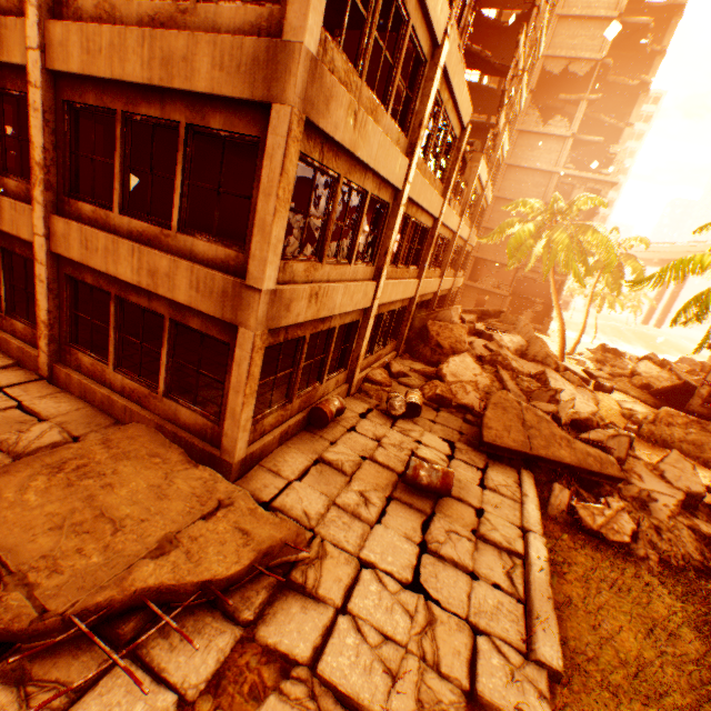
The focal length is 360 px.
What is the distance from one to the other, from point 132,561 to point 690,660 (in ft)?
26.2

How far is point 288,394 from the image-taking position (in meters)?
7.59

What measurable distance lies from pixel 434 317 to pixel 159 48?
12.9 metres

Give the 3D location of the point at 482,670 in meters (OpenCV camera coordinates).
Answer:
(1.55, 3.83, 4.32)

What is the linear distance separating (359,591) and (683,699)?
454 centimetres

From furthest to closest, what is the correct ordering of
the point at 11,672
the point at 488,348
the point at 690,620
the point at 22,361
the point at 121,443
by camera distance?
the point at 488,348
the point at 22,361
the point at 690,620
the point at 121,443
the point at 11,672

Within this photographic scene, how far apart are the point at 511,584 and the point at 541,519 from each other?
2.57 meters

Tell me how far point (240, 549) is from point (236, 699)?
54.4 inches

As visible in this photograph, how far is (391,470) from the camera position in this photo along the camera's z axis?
25.0 ft

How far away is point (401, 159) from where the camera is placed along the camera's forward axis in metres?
8.17

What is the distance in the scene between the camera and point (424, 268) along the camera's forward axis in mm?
13906

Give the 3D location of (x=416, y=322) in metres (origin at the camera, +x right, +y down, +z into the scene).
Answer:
(2.80, -1.52, 16.45)

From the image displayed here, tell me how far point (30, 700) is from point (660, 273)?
1758cm

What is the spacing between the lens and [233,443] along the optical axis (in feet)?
19.8

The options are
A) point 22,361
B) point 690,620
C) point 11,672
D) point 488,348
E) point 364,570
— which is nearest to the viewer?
point 11,672

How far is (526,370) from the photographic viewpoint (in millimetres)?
14992

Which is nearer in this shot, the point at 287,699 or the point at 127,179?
the point at 287,699

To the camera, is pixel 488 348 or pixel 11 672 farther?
pixel 488 348

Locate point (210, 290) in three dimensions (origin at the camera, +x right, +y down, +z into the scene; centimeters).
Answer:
(-226, -101, 554)

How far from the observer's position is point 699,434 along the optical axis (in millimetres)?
14758

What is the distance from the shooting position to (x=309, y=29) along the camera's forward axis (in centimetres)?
424

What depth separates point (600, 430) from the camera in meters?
10.7

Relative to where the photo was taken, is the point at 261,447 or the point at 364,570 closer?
the point at 364,570
